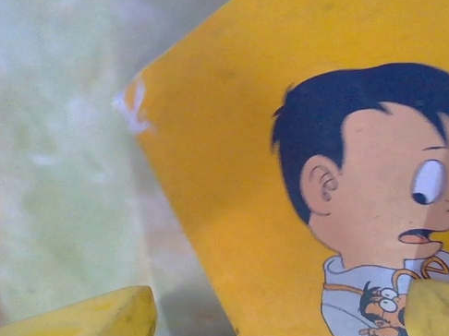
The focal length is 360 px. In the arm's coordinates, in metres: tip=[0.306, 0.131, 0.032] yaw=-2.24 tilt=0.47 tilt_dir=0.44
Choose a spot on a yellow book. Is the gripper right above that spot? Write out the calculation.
Yellow book: at (376, 92)
Going straight down, the gripper lands at: (303, 269)
Gap right in the picture ≈ 0.019 m
Gap up in the picture ≈ 0.051 m
Picture right, in the arm's axes = (cos(yaw), sin(yaw)) = (cos(-2.24), sin(-2.24)) = (-0.620, -0.784)
Picture up, in the arm's axes = (-sin(yaw), cos(yaw)) = (0.784, -0.620)
Move = gap right × picture right + gap up × picture up = 0.019 × (-0.620, -0.784) + 0.051 × (0.784, -0.620) = (0.028, -0.047) m
Target = tip + move = (0.306, 0.131) + (0.028, -0.047) = (0.334, 0.084) m
Distance to move = √(0.028² + (-0.047)²) = 0.055 m
Lined up (within 0.02 m)? 0.055 ≥ 0.02, so no
